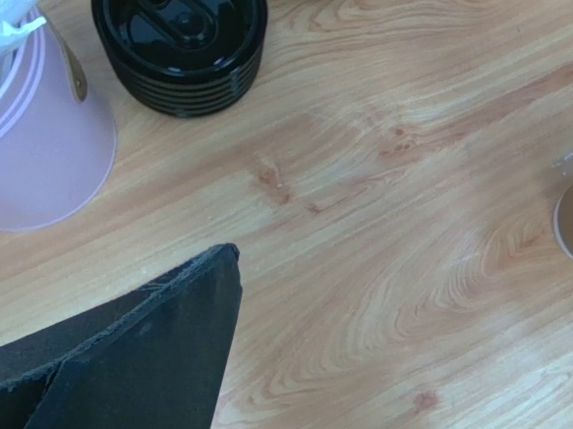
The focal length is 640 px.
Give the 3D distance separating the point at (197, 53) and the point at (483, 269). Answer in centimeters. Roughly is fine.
23 cm

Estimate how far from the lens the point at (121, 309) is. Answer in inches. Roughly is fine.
4 in

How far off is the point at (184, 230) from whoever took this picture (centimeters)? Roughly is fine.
42 cm

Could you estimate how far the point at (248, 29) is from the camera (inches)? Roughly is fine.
14 in

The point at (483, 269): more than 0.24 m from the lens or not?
yes

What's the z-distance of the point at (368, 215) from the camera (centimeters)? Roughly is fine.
42 cm

